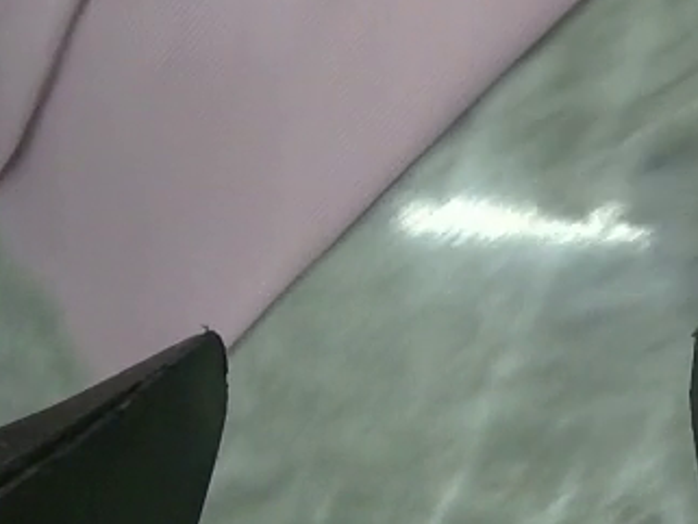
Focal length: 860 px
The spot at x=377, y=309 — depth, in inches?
Maybe 9.6 inches.
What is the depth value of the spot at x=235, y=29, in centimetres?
It's 23.5 centimetres away.
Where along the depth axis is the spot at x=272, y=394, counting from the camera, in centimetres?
About 27.2 centimetres from the camera.
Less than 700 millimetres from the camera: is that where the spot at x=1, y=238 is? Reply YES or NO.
YES.
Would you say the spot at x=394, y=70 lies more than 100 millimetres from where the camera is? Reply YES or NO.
YES.
